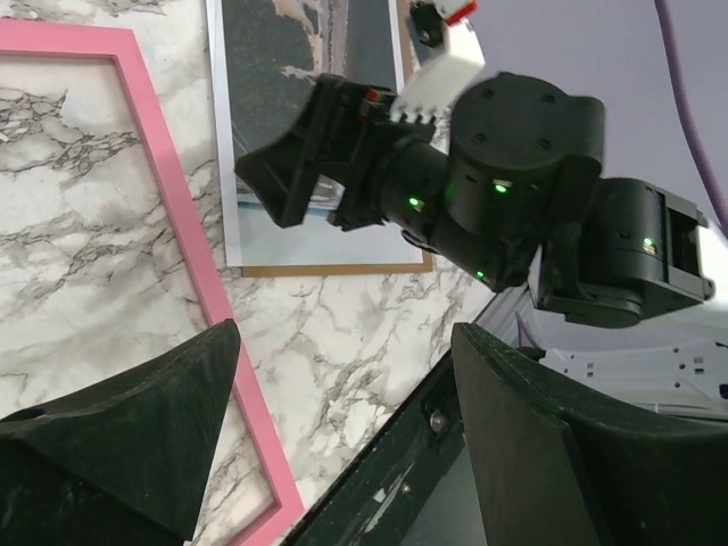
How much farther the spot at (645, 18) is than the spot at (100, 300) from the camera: 26.2 cm.
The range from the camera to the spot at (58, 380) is 30.2 cm.
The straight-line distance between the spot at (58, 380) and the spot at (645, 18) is 77.1 cm.
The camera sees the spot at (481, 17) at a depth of 70.1 cm.
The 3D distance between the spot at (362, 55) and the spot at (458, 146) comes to 44.1 cm.
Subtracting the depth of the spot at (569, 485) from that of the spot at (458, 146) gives 12.6 cm.
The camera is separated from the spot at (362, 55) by 56.9 cm.
